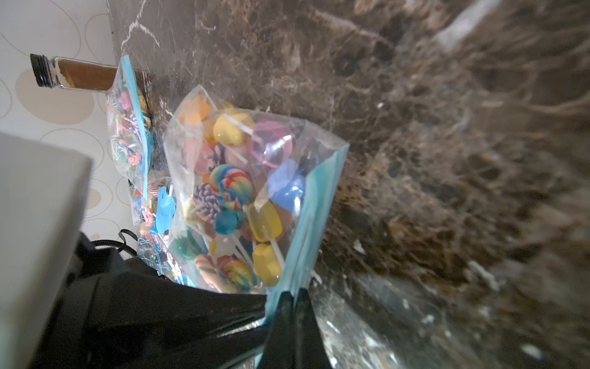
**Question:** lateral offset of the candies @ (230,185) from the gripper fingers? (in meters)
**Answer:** Left 0.038 m

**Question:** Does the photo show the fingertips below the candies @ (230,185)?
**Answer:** Yes

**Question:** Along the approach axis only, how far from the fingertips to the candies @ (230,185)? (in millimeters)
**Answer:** 44 mm

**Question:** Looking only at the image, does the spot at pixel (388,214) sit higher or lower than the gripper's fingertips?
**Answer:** Higher

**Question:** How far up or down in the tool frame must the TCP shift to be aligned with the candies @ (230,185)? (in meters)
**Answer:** Up 0.033 m

